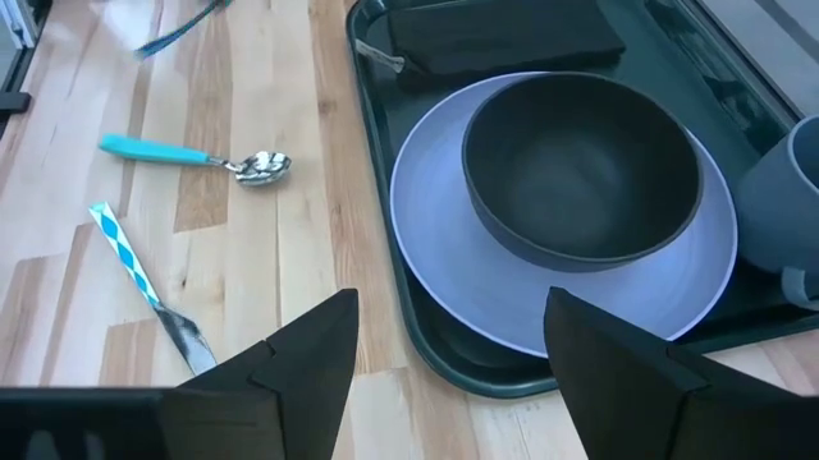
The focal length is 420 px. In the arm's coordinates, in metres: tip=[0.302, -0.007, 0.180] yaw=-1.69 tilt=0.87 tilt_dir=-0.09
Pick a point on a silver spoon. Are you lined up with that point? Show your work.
Silver spoon: pixel (265, 166)
Where the gripper would land, going straight down: (437, 402)
Gap right in the picture: about -0.145 m
Gap up in the picture: about 0.192 m
Picture right, in the arm's axes = (cos(yaw), sin(yaw)) = (cos(-1.69), sin(-1.69)) = (-0.119, -0.993)
Picture up, in the arm's axes = (-sin(yaw), cos(yaw)) = (0.993, -0.119)
Move = gap right * picture right + gap up * picture up = -0.145 * (-0.119, -0.993) + 0.192 * (0.993, -0.119) = (0.208, 0.121) m
Goal = tip + move = (0.302, -0.007) + (0.208, 0.121) = (0.510, 0.114) m
Length of the move = sqrt(0.208^2 + 0.121^2) = 0.241 m
Lined up (within 0.02 m)? 0.241 >= 0.02, so no
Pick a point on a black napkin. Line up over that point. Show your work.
Black napkin: pixel (470, 40)
Where the gripper would land, going straight down: (437, 402)
Gap right in the picture: about 0.045 m
Gap up in the picture: about 0.359 m
Picture right, in the arm's axes = (cos(yaw), sin(yaw)) = (cos(-1.69), sin(-1.69)) = (-0.119, -0.993)
Picture up, in the arm's axes = (-sin(yaw), cos(yaw)) = (0.993, -0.119)
Move = gap right * picture right + gap up * picture up = 0.045 * (-0.119, -0.993) + 0.359 * (0.993, -0.119) = (0.351, -0.087) m
Goal = tip + move = (0.302, -0.007) + (0.351, -0.087) = (0.653, -0.094) m
Length of the move = sqrt(0.351^2 + (-0.087)^2) = 0.362 m
Lined up already (within 0.02 m)? 0.362 >= 0.02, so no
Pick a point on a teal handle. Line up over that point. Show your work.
Teal handle: pixel (135, 148)
Where the gripper would land, going straight down: (437, 402)
Gap right in the picture: about -0.273 m
Gap up in the picture: about 0.217 m
Picture right, in the arm's axes = (cos(yaw), sin(yaw)) = (cos(-1.69), sin(-1.69)) = (-0.119, -0.993)
Picture up, in the arm's axes = (-sin(yaw), cos(yaw)) = (0.993, -0.119)
Move = gap right * picture right + gap up * picture up = -0.273 * (-0.119, -0.993) + 0.217 * (0.993, -0.119) = (0.248, 0.245) m
Goal = tip + move = (0.302, -0.007) + (0.248, 0.245) = (0.550, 0.238) m
Length of the move = sqrt(0.248^2 + 0.245^2) = 0.349 m
Lined up already (within 0.02 m)? 0.349 >= 0.02, so no
